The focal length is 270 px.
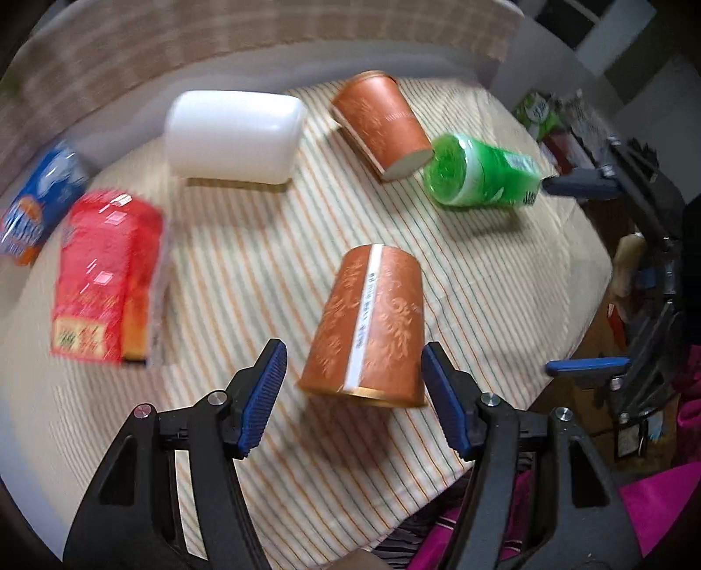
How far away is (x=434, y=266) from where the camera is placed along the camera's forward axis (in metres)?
0.21

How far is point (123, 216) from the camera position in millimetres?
103

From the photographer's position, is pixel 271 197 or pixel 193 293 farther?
pixel 271 197

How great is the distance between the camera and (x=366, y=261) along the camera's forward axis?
0.15 m

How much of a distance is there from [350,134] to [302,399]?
0.695 ft

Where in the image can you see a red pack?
(105,276)

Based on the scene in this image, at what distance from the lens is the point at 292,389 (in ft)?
0.53

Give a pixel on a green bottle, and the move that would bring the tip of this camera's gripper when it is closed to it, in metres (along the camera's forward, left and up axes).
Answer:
(478, 175), offset (0.056, -0.101, 0.117)

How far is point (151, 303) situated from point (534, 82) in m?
0.87

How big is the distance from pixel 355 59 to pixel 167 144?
10.17 inches

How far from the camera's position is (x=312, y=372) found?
12.4cm

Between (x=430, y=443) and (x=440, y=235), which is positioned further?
(x=440, y=235)

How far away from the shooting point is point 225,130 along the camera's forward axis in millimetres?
145

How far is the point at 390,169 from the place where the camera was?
0.660ft

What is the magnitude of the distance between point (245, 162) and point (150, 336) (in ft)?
0.42

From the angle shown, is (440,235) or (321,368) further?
(440,235)

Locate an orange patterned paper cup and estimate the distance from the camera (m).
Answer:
[373,333], 0.124 m

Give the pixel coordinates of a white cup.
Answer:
[237, 135]

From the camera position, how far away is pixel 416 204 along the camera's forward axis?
0.23 meters

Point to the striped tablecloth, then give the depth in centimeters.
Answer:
(272, 271), 18.4 centimeters

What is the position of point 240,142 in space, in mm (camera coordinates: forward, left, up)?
(152, 73, 90)

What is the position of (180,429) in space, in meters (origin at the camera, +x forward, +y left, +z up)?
(0.061, 0.053, -0.046)
